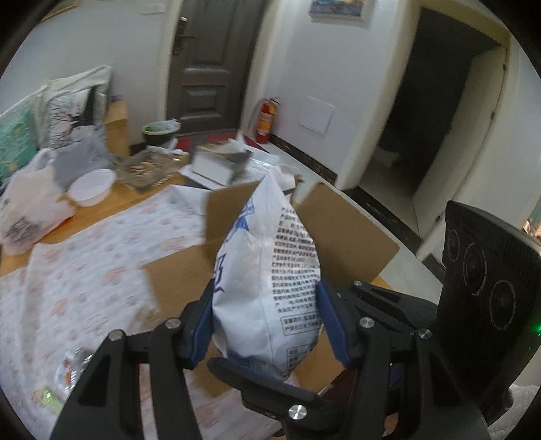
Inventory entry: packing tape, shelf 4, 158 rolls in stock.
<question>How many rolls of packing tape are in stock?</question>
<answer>There are 158 rolls of packing tape in stock.</answer>
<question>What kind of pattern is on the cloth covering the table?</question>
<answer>Floral</answer>
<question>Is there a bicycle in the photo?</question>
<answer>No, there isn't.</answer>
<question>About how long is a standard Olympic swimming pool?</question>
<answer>A standard Olympic swimming pool is 50 metres long.</answer>
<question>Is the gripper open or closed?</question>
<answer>Closed around a crinkled packet</answer>
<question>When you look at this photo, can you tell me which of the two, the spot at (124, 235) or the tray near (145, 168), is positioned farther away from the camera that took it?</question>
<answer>Of the spot at (124, 235) and the tray near (145, 168), the one with the larger depth is the tray near (145, 168).</answer>
